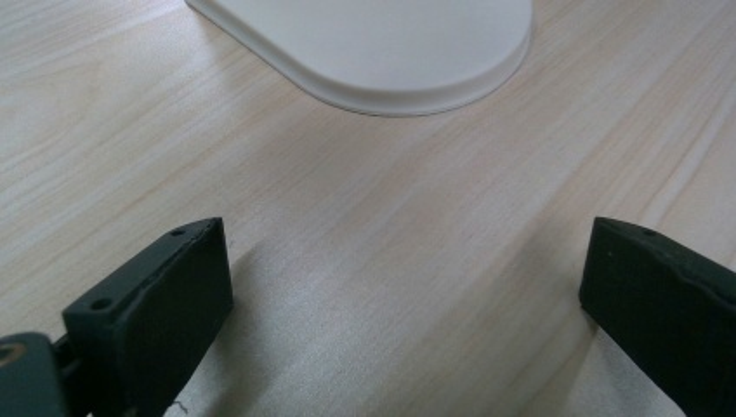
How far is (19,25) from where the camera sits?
0.150m

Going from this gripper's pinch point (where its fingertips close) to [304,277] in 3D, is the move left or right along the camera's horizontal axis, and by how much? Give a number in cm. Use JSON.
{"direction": "left", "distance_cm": 2.7}

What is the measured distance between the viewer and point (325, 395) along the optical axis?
85 millimetres

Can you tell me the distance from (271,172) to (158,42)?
0.080 meters

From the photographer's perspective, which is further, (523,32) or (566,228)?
(523,32)

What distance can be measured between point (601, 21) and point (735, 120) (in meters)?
0.058

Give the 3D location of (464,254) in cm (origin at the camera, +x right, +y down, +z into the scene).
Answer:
(2.6, 1.3, 10.1)

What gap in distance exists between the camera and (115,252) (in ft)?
0.333

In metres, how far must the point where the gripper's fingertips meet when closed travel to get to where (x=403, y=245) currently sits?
0.010

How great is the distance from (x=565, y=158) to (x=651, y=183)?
0.082ft

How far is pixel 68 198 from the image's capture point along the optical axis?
0.111 meters

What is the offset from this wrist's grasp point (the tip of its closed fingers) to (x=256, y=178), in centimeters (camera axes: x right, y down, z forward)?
(-4.4, -1.6, 0.2)

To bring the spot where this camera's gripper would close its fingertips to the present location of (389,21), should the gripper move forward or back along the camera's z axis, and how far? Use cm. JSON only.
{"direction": "forward", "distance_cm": 2.7}

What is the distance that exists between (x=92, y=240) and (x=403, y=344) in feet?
0.292

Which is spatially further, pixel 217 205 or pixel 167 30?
pixel 167 30

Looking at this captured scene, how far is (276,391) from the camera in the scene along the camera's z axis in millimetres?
86

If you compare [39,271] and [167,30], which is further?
[167,30]

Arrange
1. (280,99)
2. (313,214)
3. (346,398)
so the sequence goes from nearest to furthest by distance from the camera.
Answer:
(346,398)
(313,214)
(280,99)

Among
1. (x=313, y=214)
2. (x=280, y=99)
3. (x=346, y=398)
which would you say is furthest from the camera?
(x=280, y=99)

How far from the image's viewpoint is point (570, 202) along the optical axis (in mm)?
108

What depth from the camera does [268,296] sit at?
0.318ft

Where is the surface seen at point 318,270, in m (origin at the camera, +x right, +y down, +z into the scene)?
(-0.013, 0.017, 0.100)

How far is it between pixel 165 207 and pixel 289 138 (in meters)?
0.042

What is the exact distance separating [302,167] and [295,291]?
3.9 centimetres

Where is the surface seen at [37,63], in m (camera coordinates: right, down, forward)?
(-0.123, -0.054, 0.139)

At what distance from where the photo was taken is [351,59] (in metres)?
0.130

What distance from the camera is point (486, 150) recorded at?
0.119m
